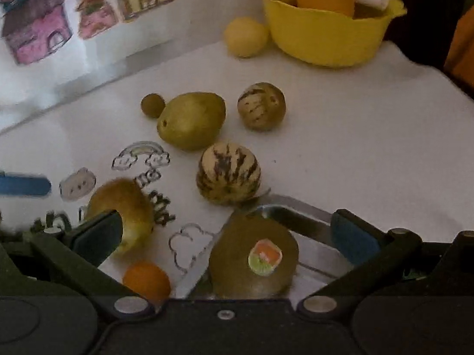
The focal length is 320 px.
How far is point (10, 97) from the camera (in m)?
0.308
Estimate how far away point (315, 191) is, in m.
0.278
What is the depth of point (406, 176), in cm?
28.3
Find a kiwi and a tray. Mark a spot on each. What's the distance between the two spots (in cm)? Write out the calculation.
Kiwi: at (253, 258), depth ≈ 18.6 cm
Tray: at (305, 217), depth ≈ 24.5 cm
Gap in the image plane ≈ 4.7 cm
Depth gap = 24.5 − 18.6 = 5.9 cm
Distance = √(gap in the image plane² + depth gap²) = √(4.7² + 5.9²) = 7.5 cm
